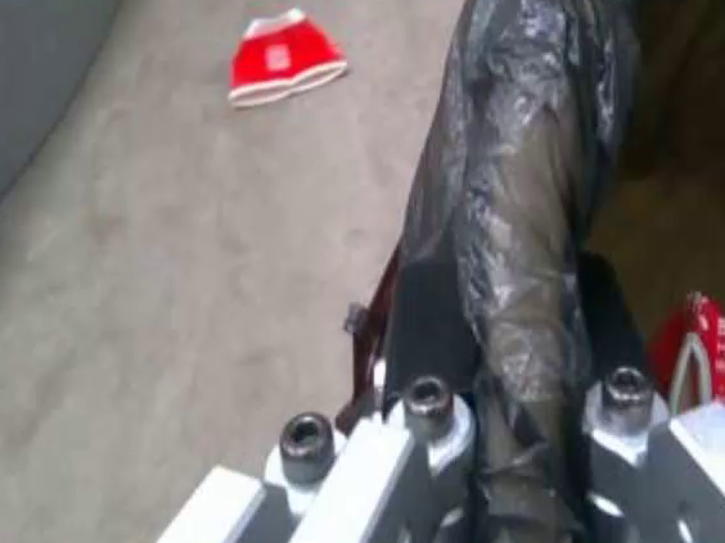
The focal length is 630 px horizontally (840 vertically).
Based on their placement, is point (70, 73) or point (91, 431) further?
point (70, 73)

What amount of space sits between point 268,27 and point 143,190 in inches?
9.92

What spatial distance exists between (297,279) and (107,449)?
22.8cm

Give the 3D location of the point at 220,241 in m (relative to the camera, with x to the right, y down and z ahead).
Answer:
(-0.167, -0.027, 0.777)

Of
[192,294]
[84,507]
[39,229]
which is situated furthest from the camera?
[39,229]

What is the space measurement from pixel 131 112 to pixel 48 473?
0.443 metres

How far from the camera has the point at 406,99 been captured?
33.01 inches

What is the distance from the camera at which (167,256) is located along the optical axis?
0.792 meters

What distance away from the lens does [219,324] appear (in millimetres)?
715

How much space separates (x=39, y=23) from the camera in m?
0.901

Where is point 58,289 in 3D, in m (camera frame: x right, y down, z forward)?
(-0.365, 0.015, 0.809)

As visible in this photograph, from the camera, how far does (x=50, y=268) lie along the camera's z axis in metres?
0.830

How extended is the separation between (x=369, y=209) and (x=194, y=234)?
219 millimetres

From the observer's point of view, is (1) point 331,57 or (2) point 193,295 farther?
(1) point 331,57

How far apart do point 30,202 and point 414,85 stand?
535mm

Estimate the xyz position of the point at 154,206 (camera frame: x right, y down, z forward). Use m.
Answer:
(-0.266, -0.065, 0.847)

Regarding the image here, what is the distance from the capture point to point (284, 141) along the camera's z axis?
850 millimetres

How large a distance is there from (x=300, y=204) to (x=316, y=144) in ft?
0.271

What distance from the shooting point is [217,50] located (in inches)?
39.55

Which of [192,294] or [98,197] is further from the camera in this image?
[98,197]

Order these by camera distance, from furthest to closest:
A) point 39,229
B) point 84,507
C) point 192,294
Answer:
point 39,229 → point 192,294 → point 84,507

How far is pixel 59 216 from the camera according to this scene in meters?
0.877

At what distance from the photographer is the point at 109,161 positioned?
36.10 inches
